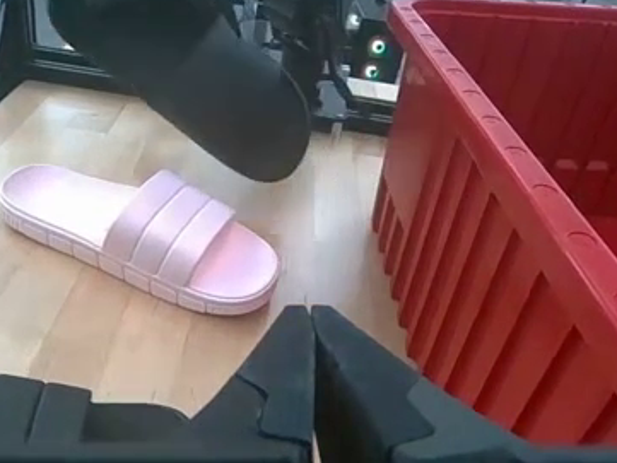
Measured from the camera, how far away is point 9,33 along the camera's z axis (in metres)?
0.646

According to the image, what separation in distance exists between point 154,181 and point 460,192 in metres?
0.237

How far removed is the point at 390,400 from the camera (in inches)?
2.72

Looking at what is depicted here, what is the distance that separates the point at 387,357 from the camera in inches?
3.25

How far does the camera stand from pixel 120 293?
16.44 inches

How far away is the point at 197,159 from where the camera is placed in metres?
0.601

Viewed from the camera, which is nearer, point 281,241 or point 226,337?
point 226,337

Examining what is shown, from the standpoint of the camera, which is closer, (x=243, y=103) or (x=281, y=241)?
(x=243, y=103)

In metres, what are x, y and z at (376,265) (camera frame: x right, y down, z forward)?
(0.060, 0.031, 0.505)

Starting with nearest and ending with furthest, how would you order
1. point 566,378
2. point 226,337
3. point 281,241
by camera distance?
1. point 566,378
2. point 226,337
3. point 281,241

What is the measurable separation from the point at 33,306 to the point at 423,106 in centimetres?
31.4

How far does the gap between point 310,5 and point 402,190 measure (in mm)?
288

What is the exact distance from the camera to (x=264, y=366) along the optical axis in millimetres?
78

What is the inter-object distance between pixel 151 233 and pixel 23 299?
0.107 metres

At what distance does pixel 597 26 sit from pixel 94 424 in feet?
1.654

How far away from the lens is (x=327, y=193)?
1.947ft

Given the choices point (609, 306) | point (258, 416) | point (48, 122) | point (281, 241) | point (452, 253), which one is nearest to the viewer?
point (258, 416)

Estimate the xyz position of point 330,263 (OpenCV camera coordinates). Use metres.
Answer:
(0.018, 0.029, 0.496)

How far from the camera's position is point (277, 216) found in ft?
1.773

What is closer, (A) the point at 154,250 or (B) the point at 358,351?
(B) the point at 358,351

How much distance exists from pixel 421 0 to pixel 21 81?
0.501 metres

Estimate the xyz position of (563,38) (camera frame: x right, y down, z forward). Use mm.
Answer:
(217, -166, 505)

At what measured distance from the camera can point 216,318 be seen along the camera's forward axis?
1.363 ft
